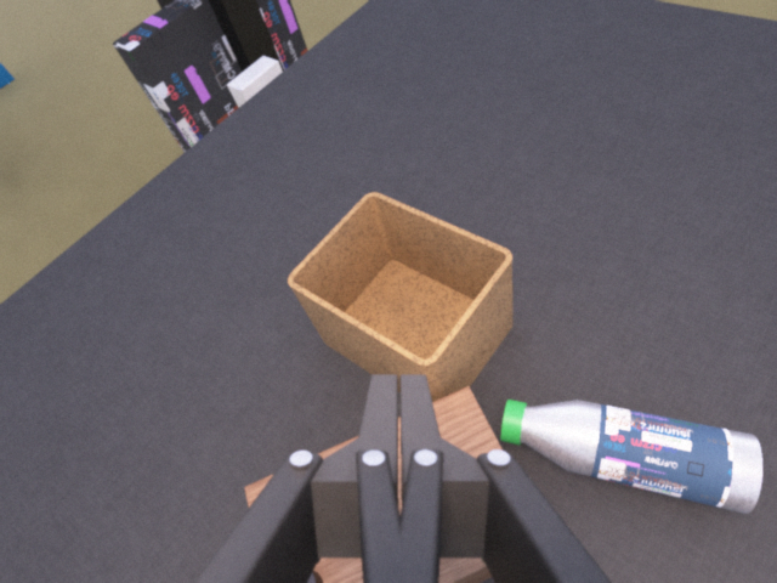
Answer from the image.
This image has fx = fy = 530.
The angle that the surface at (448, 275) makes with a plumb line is 0 degrees.
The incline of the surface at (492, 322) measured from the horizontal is 90 degrees.
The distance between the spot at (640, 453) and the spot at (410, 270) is 25.0 centimetres.
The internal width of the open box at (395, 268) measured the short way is 10.1 centimetres.
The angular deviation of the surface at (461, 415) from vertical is 90 degrees.
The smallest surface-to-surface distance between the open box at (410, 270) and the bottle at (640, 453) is 3.8 centimetres.
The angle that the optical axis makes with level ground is 54 degrees.
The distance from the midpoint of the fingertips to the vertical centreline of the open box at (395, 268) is 18.5 centimetres.
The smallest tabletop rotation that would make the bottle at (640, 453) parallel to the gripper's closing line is 18 degrees.
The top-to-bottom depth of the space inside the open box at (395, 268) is 8.8 centimetres.
